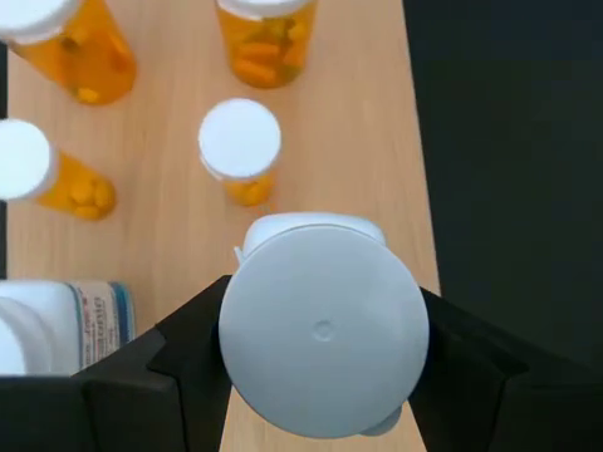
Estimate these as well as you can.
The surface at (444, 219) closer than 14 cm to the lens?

no

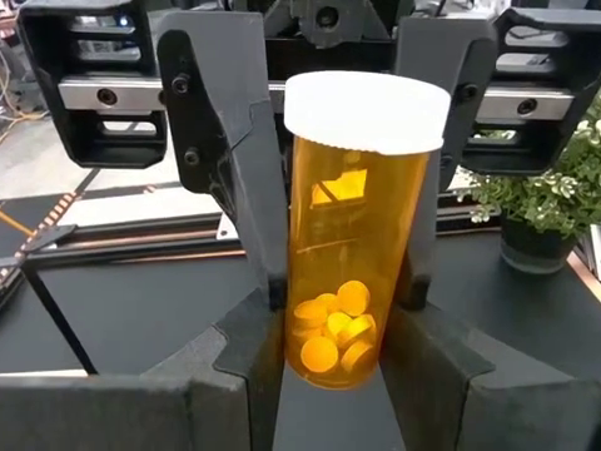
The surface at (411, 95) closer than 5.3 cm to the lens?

no

